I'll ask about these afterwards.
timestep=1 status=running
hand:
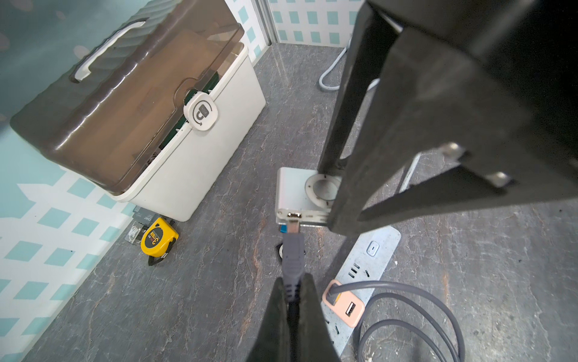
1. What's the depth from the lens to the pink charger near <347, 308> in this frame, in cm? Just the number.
20.6
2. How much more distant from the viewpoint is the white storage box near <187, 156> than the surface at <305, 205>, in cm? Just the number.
23.1
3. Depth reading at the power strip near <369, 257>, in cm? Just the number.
26.3
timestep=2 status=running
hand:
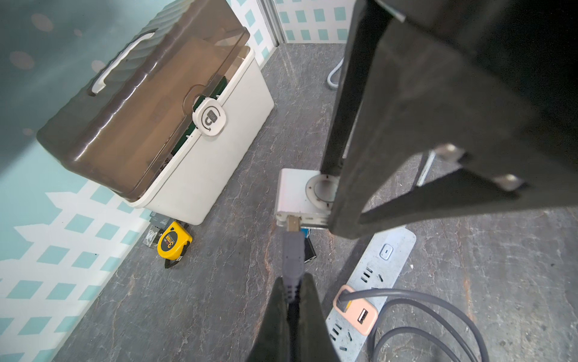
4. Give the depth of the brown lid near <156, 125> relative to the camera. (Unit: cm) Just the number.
28.1
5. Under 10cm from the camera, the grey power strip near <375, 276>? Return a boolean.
False
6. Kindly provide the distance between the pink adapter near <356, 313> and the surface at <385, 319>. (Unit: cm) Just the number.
7.9
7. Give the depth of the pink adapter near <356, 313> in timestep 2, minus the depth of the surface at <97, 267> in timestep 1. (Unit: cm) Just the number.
-19.6
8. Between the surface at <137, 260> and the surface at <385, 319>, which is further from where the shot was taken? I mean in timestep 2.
surface at <137, 260>
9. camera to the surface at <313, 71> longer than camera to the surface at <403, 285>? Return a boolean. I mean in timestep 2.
True
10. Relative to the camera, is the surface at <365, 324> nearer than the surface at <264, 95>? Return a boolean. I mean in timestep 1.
True
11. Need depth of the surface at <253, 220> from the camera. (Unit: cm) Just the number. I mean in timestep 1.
35.9
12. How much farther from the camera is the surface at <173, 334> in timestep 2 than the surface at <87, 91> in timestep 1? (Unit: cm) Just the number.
8.0
